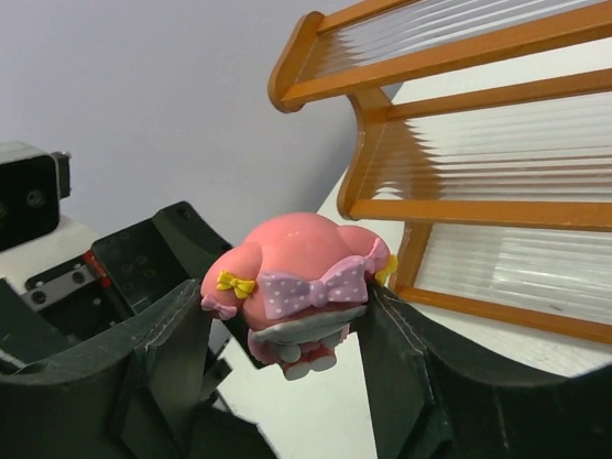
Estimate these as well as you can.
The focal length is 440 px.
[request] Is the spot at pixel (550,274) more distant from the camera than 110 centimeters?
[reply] no
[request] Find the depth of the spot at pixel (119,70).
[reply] 53.3 centimeters
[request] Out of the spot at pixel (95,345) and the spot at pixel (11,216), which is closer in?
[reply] the spot at pixel (95,345)
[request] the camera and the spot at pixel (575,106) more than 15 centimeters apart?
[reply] yes
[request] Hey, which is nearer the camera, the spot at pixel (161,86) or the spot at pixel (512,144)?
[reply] the spot at pixel (512,144)
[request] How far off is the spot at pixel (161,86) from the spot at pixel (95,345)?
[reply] 55.0 centimeters
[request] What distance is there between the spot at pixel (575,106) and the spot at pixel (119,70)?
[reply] 50.0 centimeters
